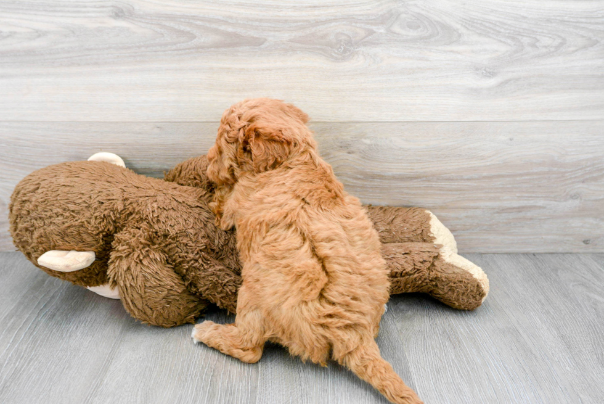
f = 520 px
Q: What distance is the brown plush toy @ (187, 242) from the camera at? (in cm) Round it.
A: 60 cm
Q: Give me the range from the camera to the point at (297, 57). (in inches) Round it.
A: 26 in
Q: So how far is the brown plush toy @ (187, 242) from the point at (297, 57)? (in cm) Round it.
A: 27 cm
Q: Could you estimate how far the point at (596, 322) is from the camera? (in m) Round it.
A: 0.65 m
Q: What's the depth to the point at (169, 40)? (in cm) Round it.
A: 65 cm
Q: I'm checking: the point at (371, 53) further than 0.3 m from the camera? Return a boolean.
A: True
